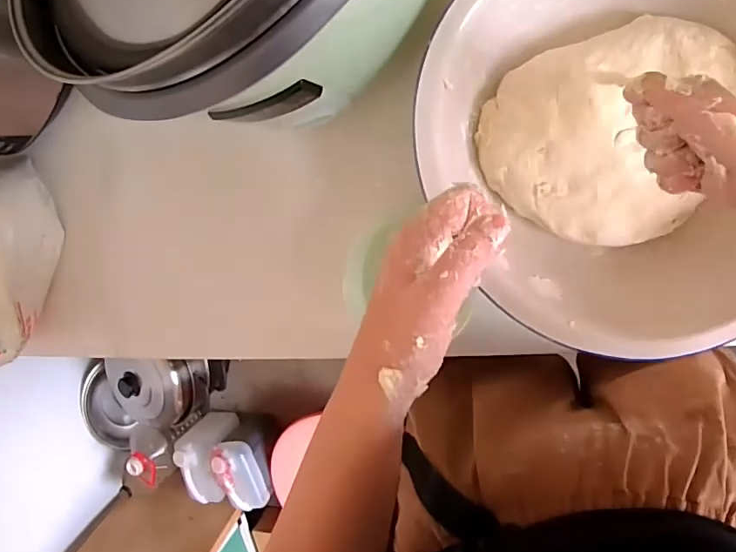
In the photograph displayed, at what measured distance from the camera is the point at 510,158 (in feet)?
1.370

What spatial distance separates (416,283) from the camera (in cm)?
25.2

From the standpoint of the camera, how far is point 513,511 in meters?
0.336

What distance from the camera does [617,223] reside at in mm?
421

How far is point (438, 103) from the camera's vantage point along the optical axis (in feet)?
1.260

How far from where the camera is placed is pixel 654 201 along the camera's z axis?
0.409 meters

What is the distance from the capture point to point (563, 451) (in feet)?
1.150

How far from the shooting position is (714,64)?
350mm

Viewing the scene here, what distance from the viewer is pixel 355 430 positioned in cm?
27.8
